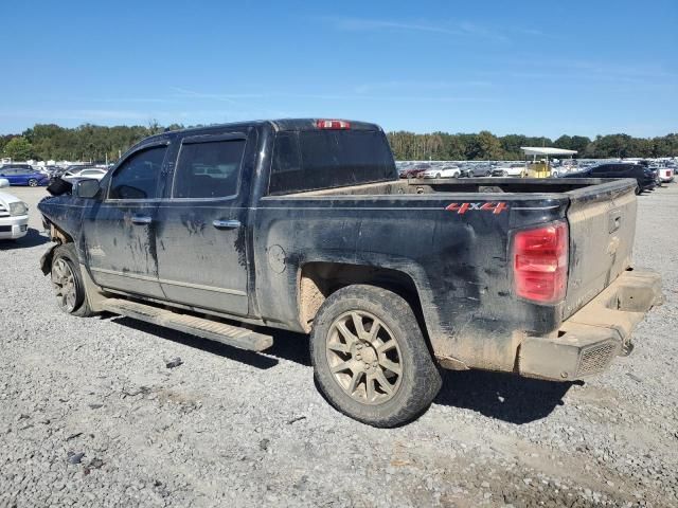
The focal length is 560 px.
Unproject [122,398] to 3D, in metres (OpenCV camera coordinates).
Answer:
(-1.61, 1.07, 4.18)

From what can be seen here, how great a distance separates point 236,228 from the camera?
4172 millimetres

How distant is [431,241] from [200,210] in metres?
2.04

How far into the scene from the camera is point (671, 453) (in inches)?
128

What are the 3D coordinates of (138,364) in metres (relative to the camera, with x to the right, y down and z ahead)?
(-1.74, 0.96, 4.88)

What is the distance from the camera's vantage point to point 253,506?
287 cm

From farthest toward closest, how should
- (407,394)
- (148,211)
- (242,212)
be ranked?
(148,211)
(242,212)
(407,394)

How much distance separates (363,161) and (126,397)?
9.30 feet

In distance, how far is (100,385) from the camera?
442 cm

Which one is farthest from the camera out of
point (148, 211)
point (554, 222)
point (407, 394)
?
point (148, 211)

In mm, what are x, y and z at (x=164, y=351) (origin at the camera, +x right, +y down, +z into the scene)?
(-1608, 904, 5203)

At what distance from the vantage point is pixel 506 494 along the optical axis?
2904 millimetres

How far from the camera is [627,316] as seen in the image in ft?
11.7

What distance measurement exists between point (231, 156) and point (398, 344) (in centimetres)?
202

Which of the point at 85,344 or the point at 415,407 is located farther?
the point at 85,344

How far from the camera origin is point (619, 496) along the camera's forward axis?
113 inches

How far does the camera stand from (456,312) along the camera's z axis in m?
3.21

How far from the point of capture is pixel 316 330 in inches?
152

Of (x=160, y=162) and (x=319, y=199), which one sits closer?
(x=319, y=199)

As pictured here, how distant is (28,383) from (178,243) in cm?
160

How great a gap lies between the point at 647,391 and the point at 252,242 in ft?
10.1

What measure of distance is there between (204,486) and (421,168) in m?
52.5

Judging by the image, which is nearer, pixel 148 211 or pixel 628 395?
pixel 628 395
